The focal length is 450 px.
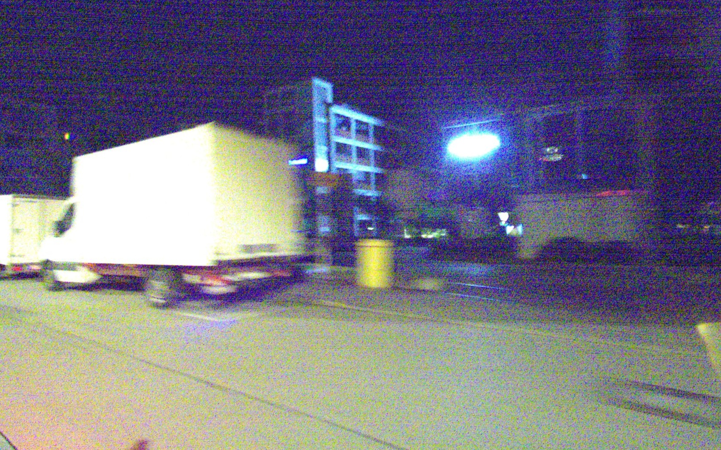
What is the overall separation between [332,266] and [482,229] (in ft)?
56.7

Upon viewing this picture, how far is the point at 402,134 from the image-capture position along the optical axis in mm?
73895

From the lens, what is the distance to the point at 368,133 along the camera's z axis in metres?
65.3

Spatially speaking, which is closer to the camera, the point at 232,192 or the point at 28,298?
the point at 232,192

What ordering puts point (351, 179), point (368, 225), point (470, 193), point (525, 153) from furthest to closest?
point (368, 225) > point (525, 153) > point (351, 179) > point (470, 193)

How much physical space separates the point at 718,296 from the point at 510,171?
5114 cm

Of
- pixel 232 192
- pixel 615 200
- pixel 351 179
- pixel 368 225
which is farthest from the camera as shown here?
pixel 368 225

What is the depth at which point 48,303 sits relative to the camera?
8.74 metres

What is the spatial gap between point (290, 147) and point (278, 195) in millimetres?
1033

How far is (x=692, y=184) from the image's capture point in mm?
18113

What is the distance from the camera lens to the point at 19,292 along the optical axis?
1046cm

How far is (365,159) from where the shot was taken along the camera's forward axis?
212 feet

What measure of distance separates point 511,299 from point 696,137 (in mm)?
12187

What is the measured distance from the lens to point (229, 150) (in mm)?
7420

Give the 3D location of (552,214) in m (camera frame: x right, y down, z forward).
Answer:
(8.27, -0.43, 19.52)

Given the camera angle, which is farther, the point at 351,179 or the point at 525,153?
the point at 525,153

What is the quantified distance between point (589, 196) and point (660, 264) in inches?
165

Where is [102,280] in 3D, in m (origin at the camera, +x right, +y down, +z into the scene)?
(-6.31, 1.32, 10.80)

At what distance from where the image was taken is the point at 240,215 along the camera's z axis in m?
7.59

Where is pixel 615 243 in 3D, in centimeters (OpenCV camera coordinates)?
(948, 66, 1688)

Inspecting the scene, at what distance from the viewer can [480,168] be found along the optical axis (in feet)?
200

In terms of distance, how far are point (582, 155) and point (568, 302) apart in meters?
51.1
